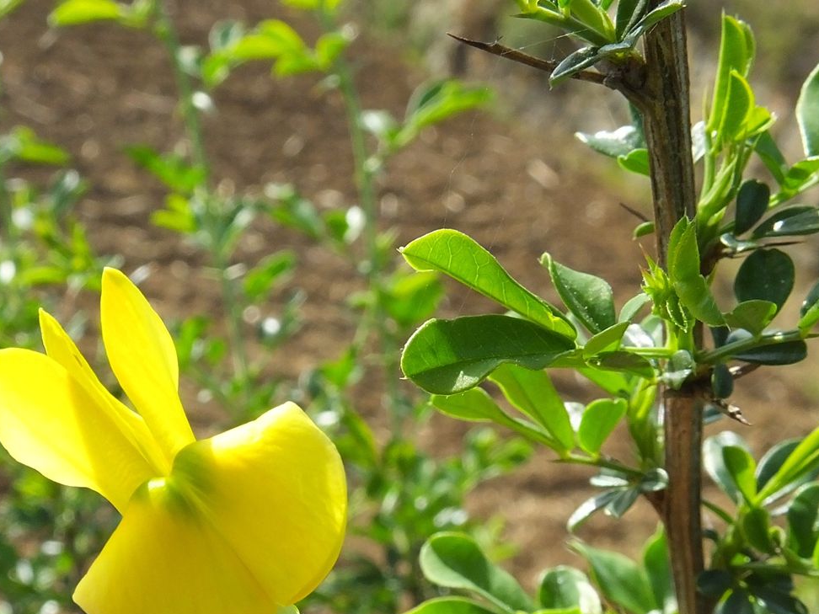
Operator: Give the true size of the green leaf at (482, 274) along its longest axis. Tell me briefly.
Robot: The estimate for the length of the green leaf at (482, 274) is 1.5 cm.
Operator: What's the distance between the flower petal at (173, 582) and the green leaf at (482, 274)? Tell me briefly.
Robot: Straight-line distance, the flower petal at (173, 582) to the green leaf at (482, 274): 3.7 cm.
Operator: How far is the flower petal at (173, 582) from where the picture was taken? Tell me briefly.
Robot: The depth of the flower petal at (173, 582) is 11.5 cm.
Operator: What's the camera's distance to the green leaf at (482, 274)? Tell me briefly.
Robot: In this image, the depth of the green leaf at (482, 274) is roughly 13.0 cm.
